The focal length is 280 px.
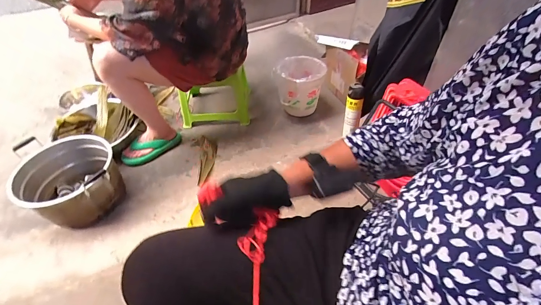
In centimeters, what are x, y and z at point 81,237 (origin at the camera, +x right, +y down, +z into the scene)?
(-67.0, 29.8, 98.1)

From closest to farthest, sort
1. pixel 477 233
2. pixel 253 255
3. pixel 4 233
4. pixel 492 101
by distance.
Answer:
pixel 477 233 < pixel 492 101 < pixel 253 255 < pixel 4 233

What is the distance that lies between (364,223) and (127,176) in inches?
42.12

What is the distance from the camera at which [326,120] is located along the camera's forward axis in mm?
1346

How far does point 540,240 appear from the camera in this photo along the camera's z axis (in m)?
0.171

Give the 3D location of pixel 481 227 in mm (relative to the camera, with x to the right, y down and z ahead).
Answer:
(155, 55, 204)

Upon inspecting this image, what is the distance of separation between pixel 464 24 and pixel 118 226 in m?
1.252

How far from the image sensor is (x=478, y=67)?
0.251m

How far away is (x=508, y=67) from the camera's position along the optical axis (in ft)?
0.757

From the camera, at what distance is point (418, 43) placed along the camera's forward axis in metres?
0.955

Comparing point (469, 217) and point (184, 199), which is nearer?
point (469, 217)

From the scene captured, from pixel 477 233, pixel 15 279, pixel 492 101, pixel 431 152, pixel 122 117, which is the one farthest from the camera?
pixel 122 117

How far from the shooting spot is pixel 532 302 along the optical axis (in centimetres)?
16.8

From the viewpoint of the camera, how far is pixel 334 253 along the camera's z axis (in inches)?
14.86

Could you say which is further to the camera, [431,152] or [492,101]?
[431,152]

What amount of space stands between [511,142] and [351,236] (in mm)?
230

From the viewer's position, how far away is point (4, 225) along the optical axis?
105.4cm

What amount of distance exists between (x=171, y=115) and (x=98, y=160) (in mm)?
413

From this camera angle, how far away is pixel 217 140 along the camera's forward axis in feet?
4.283

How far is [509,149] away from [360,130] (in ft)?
0.762

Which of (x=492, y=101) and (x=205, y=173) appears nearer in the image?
(x=492, y=101)

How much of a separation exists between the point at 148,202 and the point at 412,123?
1029 millimetres

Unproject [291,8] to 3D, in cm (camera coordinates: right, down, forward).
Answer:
(14.5, -97.3, 187.8)
